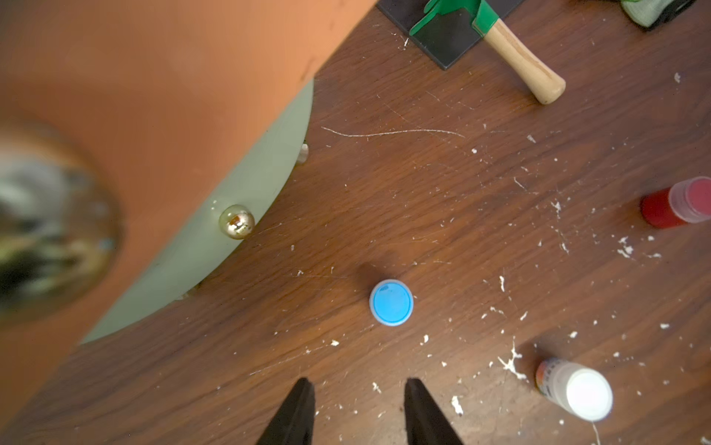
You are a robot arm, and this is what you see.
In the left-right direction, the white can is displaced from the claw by 159 mm to the right.
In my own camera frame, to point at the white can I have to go down.
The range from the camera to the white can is 183 mm.
